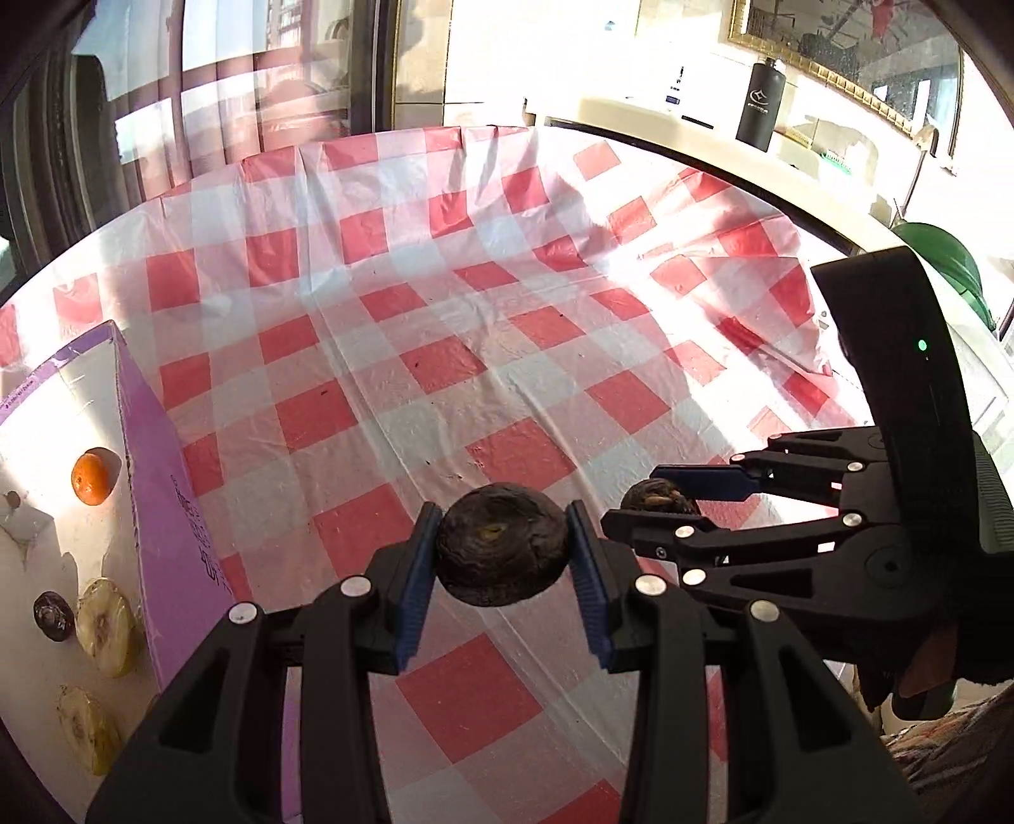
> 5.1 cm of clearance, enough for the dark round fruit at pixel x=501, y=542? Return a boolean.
true
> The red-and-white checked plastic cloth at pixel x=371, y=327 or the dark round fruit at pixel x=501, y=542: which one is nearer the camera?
dark round fruit
